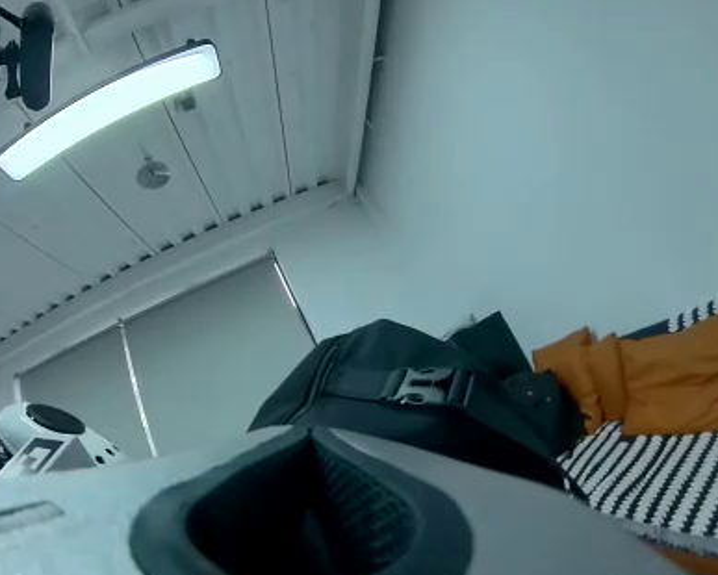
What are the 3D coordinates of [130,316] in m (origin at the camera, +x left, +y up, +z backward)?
(2.453, -0.315, -2.431)

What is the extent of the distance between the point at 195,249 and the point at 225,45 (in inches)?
76.64

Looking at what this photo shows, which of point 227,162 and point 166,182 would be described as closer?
point 166,182

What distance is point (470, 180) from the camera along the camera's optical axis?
1767mm

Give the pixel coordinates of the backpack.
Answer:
(403, 384)

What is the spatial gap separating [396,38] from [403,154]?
2.952 ft

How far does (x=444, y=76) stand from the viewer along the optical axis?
59.28 inches

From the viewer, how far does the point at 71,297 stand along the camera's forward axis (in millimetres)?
2163

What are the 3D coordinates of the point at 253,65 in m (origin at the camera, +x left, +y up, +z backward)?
(0.665, 1.527, -1.535)

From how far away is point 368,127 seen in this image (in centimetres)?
247.8

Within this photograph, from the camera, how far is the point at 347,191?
3.079 m

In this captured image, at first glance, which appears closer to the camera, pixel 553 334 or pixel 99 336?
pixel 553 334

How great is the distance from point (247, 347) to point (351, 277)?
123.7 centimetres

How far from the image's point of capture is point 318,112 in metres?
2.181

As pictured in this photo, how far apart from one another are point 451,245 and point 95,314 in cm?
368.4

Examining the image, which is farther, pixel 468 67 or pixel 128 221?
pixel 128 221

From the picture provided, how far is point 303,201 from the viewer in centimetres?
297.7

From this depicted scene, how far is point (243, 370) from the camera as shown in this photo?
2460 mm
